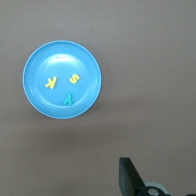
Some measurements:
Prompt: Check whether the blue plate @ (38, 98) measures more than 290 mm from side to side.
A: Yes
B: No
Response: B

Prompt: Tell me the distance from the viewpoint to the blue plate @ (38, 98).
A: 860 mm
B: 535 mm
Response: B

